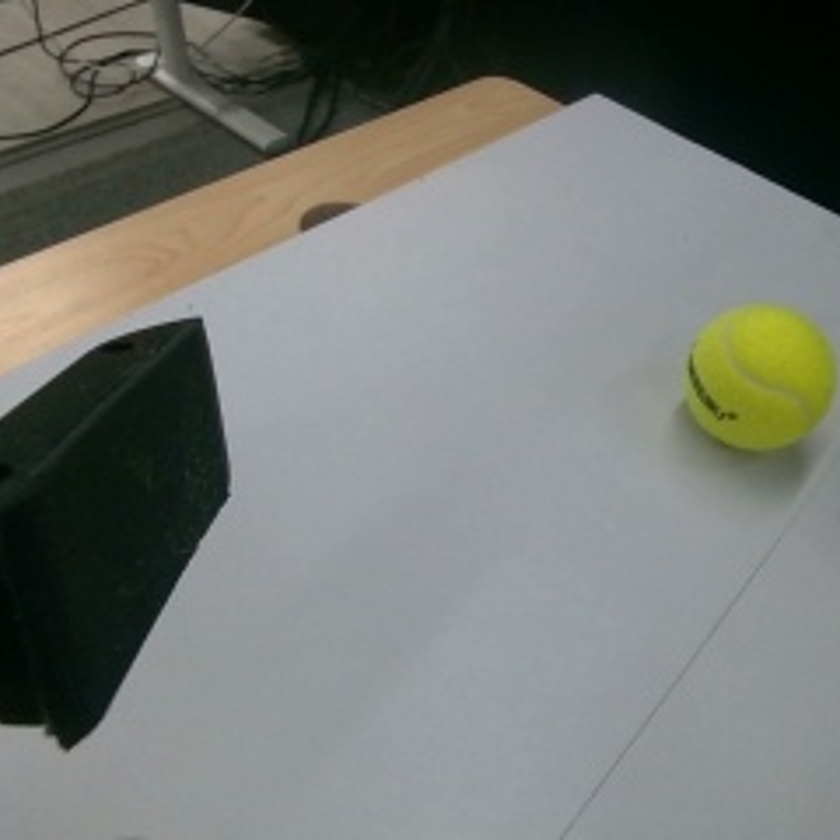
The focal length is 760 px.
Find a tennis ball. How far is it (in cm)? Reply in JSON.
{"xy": [757, 393], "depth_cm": 32.1}
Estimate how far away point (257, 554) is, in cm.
29.2
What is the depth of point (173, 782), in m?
0.234
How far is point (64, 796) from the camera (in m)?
0.227
